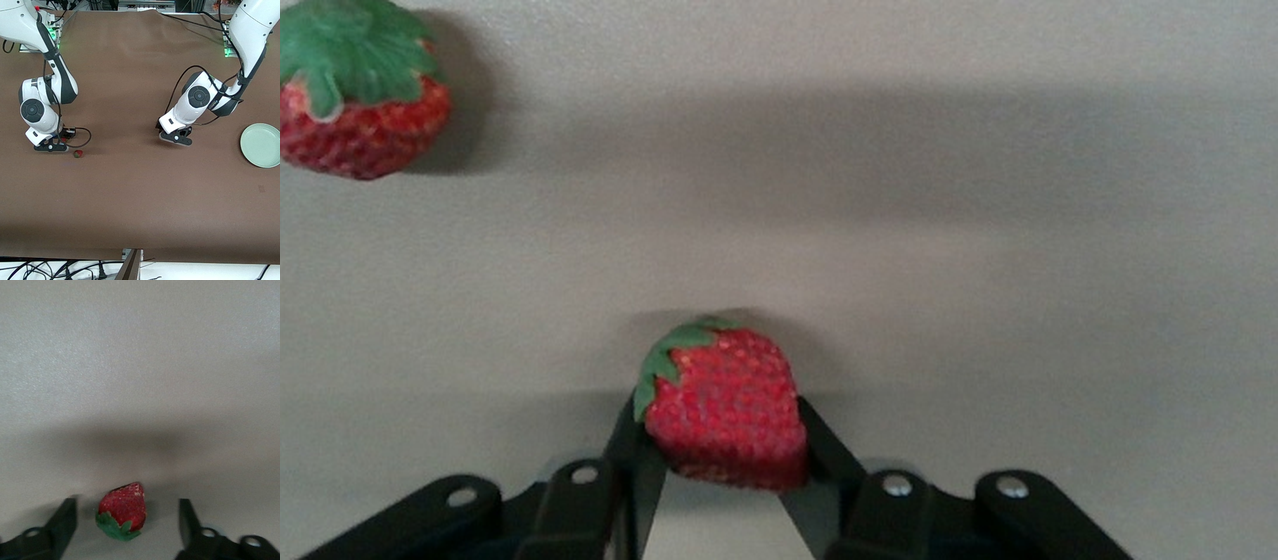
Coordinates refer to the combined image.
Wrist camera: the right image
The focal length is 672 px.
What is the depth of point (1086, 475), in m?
0.166
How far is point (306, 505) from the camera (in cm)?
16.0
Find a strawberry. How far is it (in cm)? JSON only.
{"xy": [722, 410], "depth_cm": 13.2}
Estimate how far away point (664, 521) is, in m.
0.165
